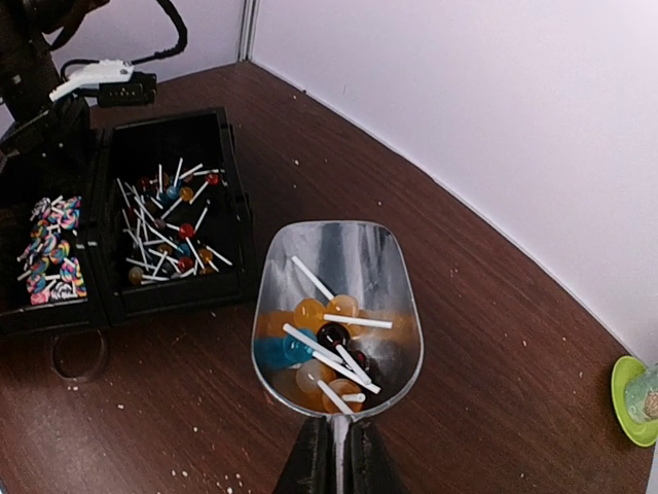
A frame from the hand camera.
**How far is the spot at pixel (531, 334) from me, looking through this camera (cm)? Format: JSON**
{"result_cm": 40.9}

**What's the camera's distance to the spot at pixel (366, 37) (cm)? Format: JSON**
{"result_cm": 54.2}

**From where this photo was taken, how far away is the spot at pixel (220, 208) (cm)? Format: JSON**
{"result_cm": 32.3}

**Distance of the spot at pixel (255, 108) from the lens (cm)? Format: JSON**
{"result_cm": 59.3}

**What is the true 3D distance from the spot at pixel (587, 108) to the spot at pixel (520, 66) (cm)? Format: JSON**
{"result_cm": 11.1}

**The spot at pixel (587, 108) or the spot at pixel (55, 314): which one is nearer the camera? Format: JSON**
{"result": "spot at pixel (55, 314)"}

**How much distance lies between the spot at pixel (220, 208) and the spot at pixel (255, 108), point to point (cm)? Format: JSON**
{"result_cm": 34.5}

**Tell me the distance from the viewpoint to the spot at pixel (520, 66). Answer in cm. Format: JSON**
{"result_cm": 39.9}

